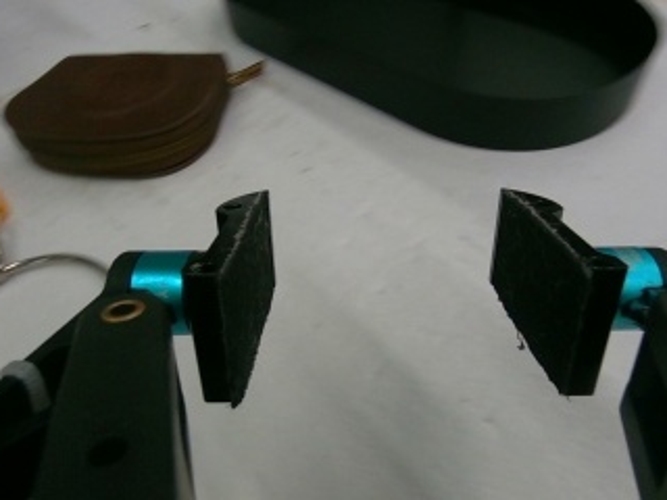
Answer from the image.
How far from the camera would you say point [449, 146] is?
Around 22.5 centimeters.
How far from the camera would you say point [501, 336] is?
Around 15.8 centimeters.
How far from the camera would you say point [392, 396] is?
Around 14.8 centimeters.
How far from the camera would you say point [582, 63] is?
Around 25.9 centimeters.
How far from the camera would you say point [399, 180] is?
Around 21.3 centimeters.
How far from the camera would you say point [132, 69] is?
Around 25.0 centimeters.
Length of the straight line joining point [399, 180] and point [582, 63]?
Around 14.6 centimeters.
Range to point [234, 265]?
Around 8.2 centimeters.
